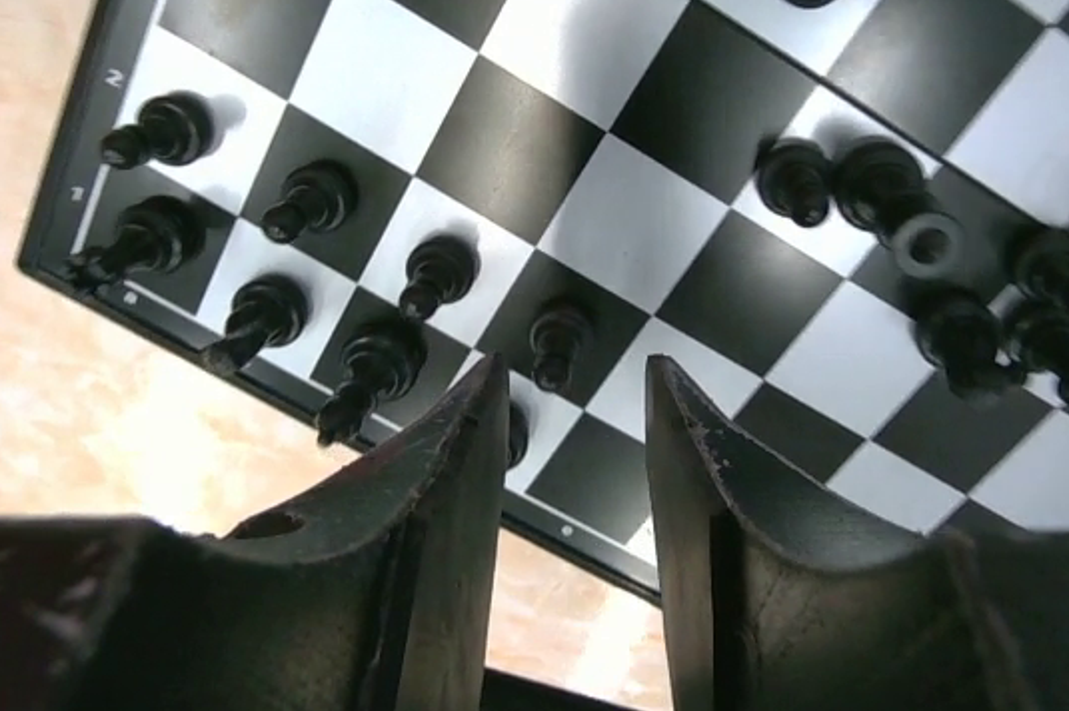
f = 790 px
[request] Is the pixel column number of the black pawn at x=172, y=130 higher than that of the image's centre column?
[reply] no
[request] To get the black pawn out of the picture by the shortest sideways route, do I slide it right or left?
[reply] left
